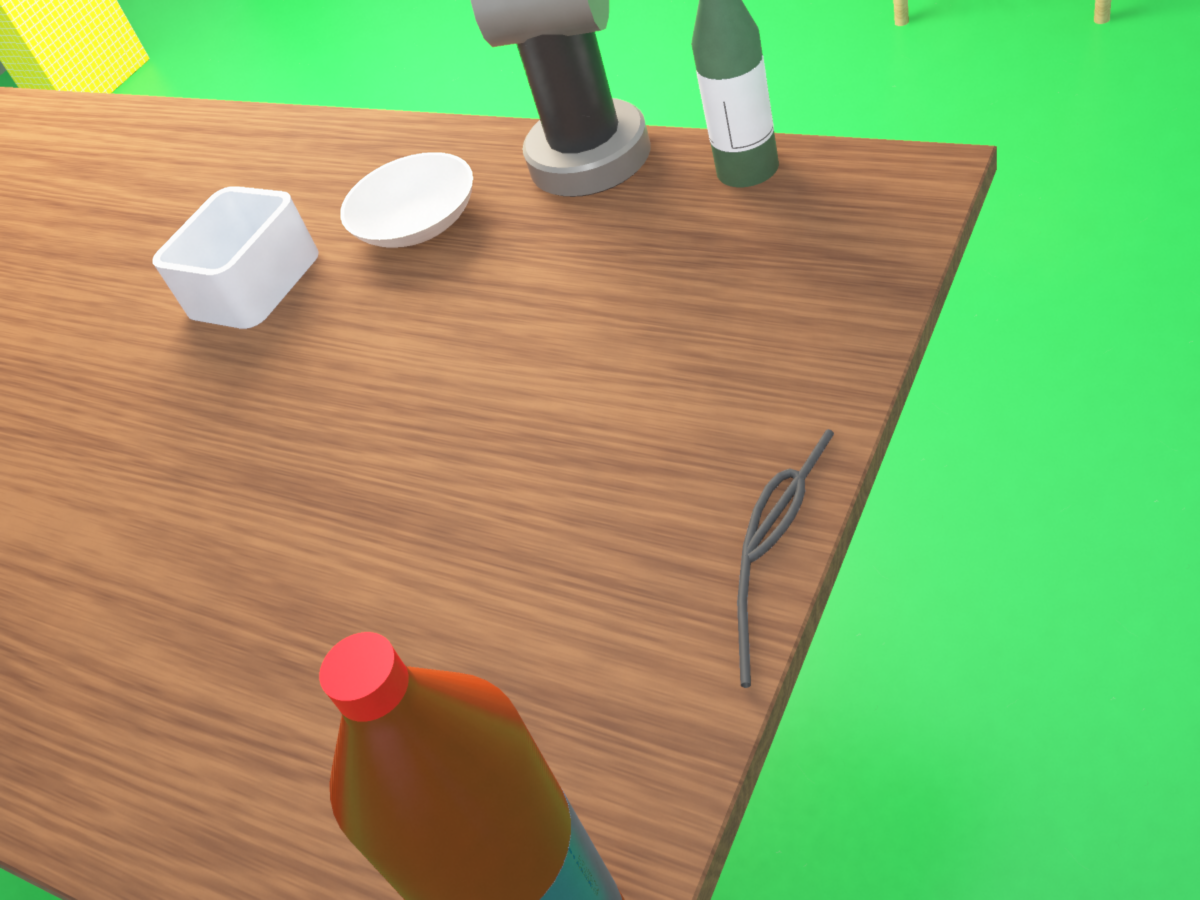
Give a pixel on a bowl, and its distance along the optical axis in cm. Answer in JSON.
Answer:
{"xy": [408, 200], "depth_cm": 122.1}

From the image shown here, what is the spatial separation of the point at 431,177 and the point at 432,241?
9.1 centimetres

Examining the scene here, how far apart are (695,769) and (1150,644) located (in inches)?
34.91

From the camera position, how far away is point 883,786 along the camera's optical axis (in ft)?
4.428

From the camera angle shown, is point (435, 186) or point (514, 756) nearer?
point (514, 756)

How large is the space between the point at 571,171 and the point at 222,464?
0.427m

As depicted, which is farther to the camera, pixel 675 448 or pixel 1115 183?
pixel 1115 183

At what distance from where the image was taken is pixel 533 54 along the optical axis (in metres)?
1.077

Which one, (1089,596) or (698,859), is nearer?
(698,859)

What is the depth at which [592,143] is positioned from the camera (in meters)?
1.143

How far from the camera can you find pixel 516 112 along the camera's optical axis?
252.8 centimetres

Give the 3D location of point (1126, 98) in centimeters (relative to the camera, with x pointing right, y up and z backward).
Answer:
(92.7, 61.9, -207.3)

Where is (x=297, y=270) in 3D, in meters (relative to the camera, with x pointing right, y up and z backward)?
(-0.302, 0.179, -1.176)

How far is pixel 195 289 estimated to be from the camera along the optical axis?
3.704ft

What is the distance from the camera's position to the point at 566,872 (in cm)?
54.6

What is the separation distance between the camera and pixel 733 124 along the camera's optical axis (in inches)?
41.66

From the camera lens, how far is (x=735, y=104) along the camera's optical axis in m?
1.043

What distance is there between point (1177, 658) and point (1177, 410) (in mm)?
394
